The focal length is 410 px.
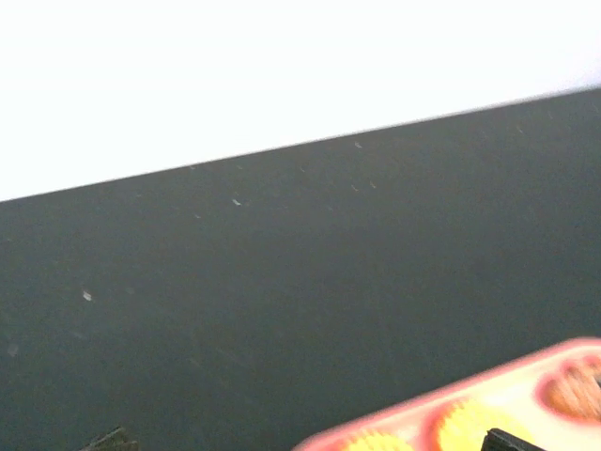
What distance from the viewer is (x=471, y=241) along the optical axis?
0.34 m

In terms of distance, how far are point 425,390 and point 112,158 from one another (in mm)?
408

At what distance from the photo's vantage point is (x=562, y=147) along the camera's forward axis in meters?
0.47

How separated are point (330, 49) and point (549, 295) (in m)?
0.36

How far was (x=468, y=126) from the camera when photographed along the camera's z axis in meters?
0.54

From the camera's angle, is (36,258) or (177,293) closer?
(177,293)

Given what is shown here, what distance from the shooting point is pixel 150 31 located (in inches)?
16.28

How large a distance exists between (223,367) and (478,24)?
534 mm

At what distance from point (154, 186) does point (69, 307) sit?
0.18 meters

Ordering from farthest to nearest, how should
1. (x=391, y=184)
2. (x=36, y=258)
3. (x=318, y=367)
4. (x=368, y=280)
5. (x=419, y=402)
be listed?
1. (x=391, y=184)
2. (x=36, y=258)
3. (x=368, y=280)
4. (x=318, y=367)
5. (x=419, y=402)

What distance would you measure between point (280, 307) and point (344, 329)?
0.05 meters

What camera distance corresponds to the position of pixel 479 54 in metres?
0.56

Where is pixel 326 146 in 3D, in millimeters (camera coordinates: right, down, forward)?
(32, -98, 509)

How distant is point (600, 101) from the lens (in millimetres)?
589

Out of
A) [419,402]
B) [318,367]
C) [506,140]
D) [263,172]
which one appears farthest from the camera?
[506,140]

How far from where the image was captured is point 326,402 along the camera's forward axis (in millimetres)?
227

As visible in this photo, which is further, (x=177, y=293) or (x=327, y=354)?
(x=177, y=293)

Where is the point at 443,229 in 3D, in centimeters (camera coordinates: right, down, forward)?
(12.4, 0.4, 35.3)

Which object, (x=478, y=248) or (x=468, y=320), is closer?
(x=468, y=320)

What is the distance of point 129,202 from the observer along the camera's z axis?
425mm

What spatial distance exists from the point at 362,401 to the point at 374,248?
0.14 metres

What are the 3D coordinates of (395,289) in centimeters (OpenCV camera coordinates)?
(6.9, 4.7, 29.6)

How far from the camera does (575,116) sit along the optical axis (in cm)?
54.9
